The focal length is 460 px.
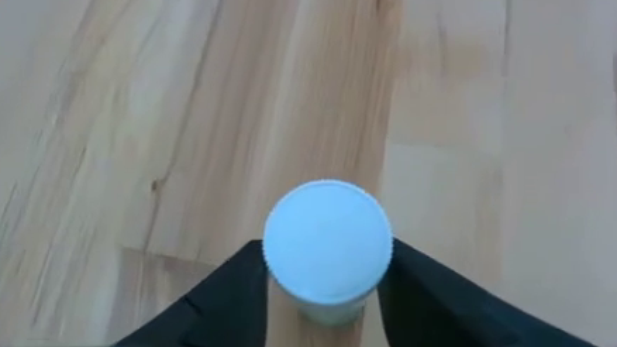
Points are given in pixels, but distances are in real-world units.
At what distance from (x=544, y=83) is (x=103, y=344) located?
190mm

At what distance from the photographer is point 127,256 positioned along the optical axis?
0.152m

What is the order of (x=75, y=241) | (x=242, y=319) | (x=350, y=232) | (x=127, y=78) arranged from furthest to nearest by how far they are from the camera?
(x=127, y=78)
(x=75, y=241)
(x=350, y=232)
(x=242, y=319)

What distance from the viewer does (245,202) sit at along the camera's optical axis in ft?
0.530

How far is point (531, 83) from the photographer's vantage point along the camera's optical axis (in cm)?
18.8

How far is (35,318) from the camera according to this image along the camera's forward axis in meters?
0.142

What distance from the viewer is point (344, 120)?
0.579ft

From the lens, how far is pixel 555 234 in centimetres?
16.4

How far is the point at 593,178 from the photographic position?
17.4cm

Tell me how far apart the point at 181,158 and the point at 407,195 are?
0.275 feet

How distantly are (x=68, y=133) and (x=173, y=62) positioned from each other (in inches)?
1.94

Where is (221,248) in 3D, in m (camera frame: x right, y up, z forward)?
(-0.030, -0.026, 0.155)

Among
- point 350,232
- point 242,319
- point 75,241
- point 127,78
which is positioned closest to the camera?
point 242,319

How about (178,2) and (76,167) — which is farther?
(178,2)

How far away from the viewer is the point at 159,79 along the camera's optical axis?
0.179m

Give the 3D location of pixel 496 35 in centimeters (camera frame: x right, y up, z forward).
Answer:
(7.8, 5.7, 19.6)

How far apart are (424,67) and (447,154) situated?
3.9 centimetres

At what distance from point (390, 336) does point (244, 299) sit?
3.7 centimetres

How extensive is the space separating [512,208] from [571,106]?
0.052 metres

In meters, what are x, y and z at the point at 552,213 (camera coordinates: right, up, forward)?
(0.087, -0.014, 0.167)

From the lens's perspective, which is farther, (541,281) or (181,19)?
(181,19)

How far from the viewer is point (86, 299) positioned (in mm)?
145

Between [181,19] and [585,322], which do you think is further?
[181,19]
